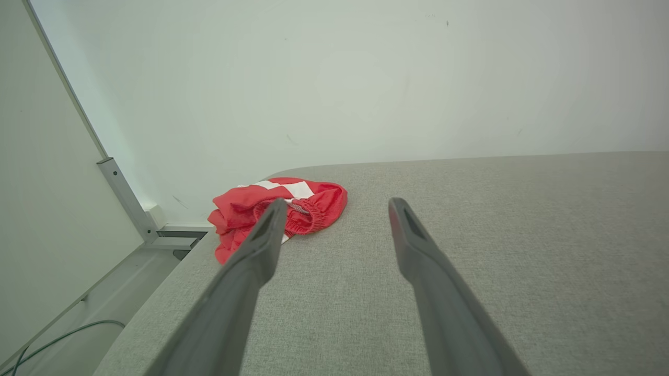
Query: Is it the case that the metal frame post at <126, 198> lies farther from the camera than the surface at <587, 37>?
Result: yes
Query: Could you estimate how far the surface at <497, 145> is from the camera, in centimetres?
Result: 62.6 centimetres
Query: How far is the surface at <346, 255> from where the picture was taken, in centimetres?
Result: 29.4 centimetres
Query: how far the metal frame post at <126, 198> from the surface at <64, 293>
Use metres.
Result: 0.304 metres
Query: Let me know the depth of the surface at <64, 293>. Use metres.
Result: 0.649 metres
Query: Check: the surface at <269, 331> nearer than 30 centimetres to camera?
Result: yes
